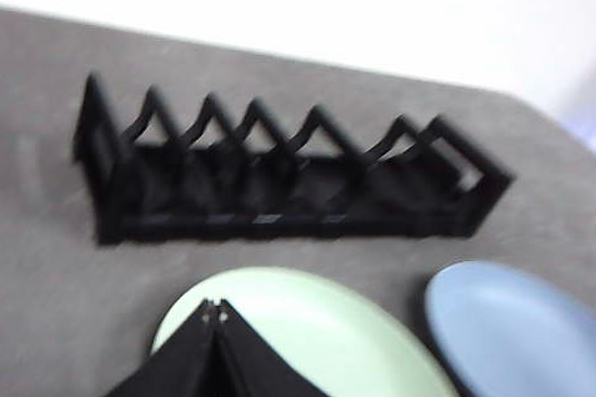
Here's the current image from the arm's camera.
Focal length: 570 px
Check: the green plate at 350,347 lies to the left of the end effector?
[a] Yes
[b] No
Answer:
b
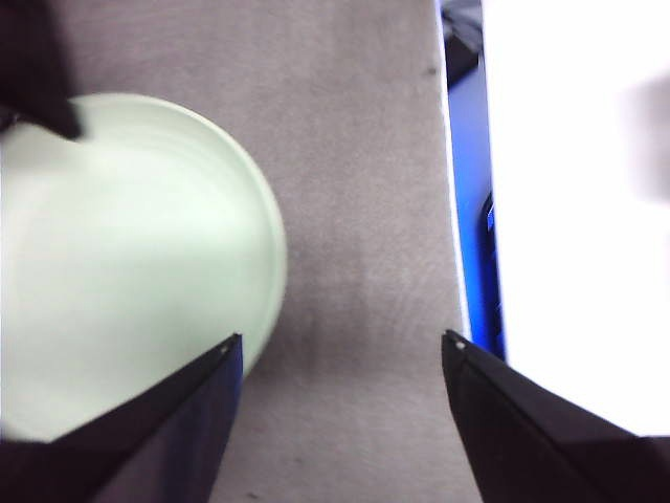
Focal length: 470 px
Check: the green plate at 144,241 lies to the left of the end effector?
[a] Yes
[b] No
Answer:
a
